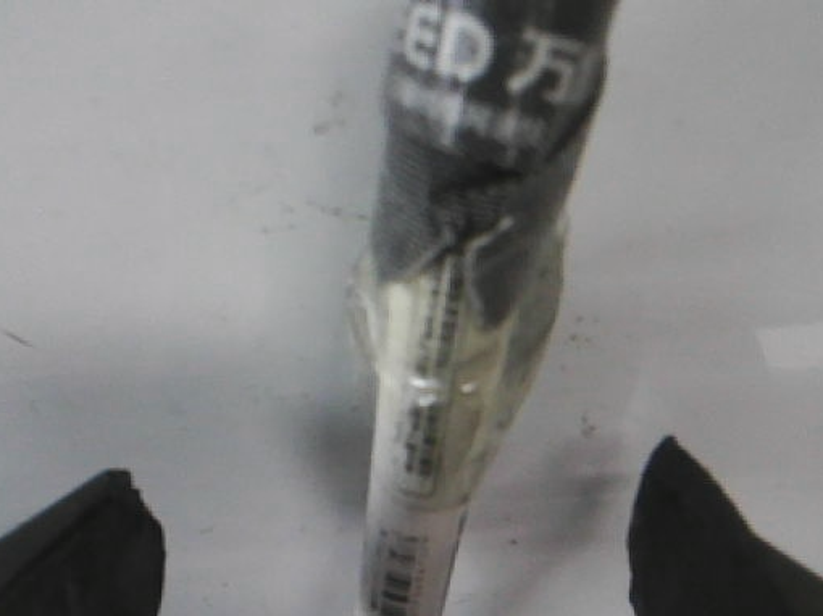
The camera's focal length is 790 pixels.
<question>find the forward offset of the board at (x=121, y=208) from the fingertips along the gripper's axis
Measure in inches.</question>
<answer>0.6 inches</answer>
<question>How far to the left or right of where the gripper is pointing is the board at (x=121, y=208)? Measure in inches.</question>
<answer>left by 1.5 inches</answer>
